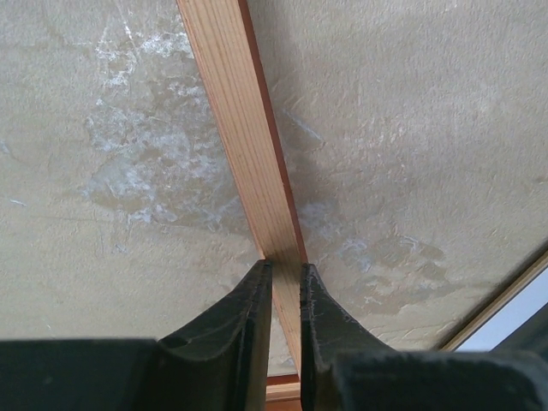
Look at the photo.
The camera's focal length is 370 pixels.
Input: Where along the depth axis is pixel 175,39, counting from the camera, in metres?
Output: 0.123
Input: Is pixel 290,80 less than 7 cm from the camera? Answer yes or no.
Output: no
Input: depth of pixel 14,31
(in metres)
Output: 0.126
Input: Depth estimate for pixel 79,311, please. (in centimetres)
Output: 19.8
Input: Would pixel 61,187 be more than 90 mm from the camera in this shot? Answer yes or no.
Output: yes
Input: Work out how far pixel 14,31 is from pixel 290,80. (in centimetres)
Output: 9.0
